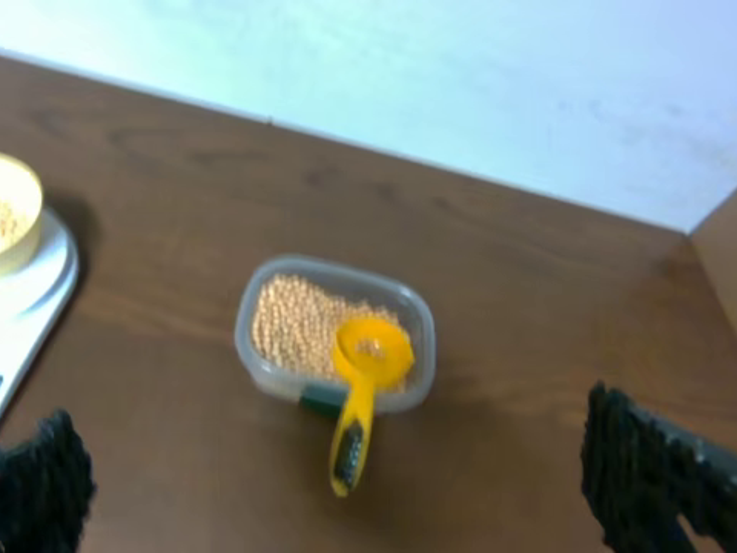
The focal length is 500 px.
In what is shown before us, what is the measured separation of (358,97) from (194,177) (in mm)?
231

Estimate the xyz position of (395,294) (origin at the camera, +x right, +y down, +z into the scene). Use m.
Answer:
(0.022, 0.015, 0.441)

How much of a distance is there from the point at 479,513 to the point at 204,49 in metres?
0.573

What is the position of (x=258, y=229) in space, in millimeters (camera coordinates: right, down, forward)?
(-120, -51, 532)

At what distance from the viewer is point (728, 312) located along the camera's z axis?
67.5 cm

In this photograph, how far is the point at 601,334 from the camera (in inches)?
22.99

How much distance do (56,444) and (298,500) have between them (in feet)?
1.067

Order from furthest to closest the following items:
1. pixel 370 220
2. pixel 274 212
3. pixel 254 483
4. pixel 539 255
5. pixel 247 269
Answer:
pixel 539 255
pixel 370 220
pixel 274 212
pixel 247 269
pixel 254 483

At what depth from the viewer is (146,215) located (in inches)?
19.64

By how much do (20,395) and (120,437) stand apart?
0.084 meters

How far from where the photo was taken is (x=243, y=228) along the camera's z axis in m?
0.527

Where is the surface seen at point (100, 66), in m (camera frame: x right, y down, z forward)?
(-0.341, -0.268, 0.600)

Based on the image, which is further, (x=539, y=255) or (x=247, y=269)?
(x=539, y=255)

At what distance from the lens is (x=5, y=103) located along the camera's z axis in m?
0.540

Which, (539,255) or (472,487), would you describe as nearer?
(472,487)

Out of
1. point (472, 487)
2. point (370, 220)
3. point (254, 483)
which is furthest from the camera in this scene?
point (370, 220)

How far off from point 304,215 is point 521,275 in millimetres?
263

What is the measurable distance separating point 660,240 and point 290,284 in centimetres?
57.1

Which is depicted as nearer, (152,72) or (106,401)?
(106,401)

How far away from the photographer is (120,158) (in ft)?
1.765

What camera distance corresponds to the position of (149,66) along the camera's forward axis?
23.61 inches

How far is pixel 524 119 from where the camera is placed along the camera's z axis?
64.7 centimetres

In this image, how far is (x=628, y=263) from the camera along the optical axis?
68.1cm
